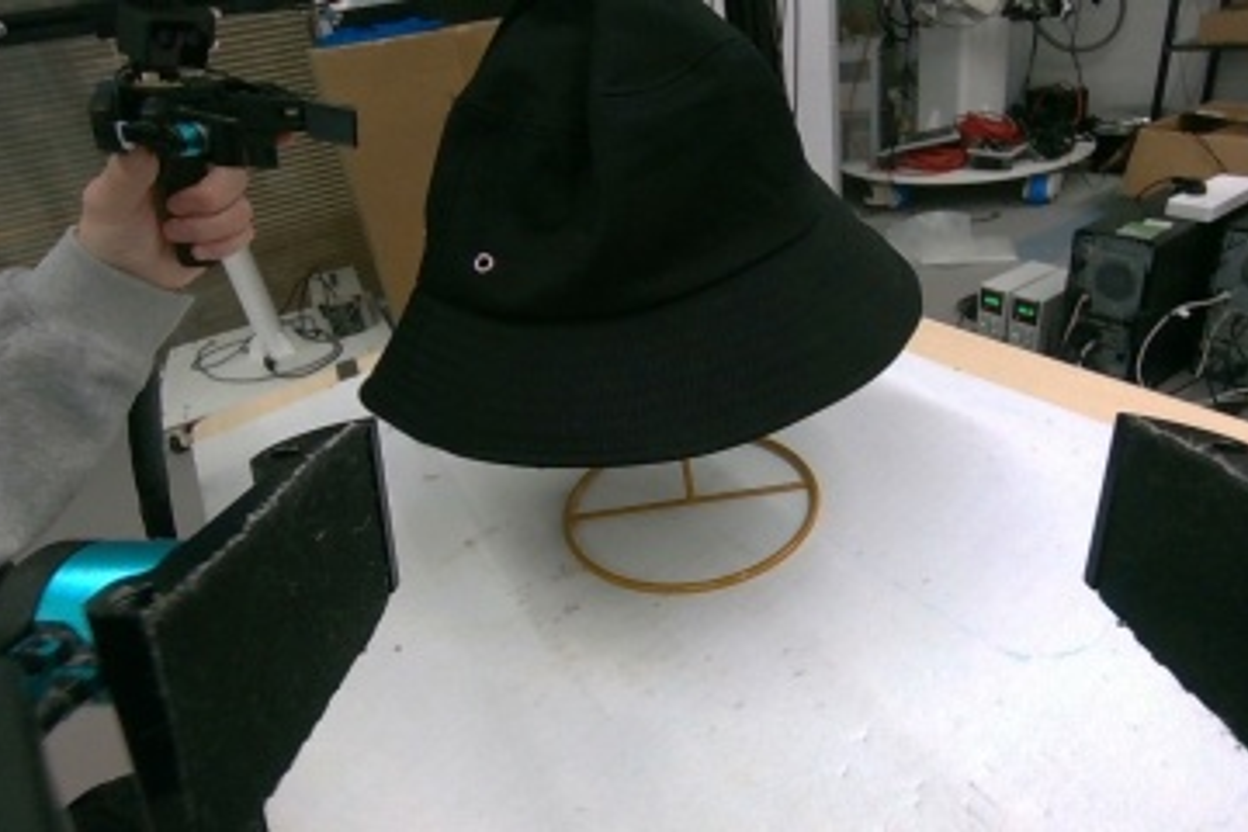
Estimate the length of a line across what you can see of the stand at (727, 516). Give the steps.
Actual size ≈ 15.1 cm
Edges: (569, 543), (818, 502)
Apparent size = √((818 − 569)² + (543 − 502)²) = 252 px
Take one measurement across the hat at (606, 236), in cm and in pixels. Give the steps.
Actual size ≈ 23.3 cm
Edges: (432, 181), (911, 334)
Apparent size = √((911 − 432)² + (334 − 181)²) = 503 px
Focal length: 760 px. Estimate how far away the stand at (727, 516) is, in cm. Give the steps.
Distance = focal length × actual size / apparent size = 760 × 15.1 / 252 = 45.5 cm
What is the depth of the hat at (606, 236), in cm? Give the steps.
Distance = focal length × actual size / apparent size = 760 × 23.3 / 503 = 35.2 cm
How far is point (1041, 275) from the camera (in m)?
1.986
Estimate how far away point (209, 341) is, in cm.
289.8
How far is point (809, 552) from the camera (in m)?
0.412
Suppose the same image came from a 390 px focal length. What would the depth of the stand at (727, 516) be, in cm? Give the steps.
Distance = focal length × actual size / apparent size = 390 × 15.1 / 252 = 23.4 cm
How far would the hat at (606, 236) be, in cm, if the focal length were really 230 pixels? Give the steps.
Distance = focal length × actual size / apparent size = 230 × 23.3 / 503 = 10.7 cm
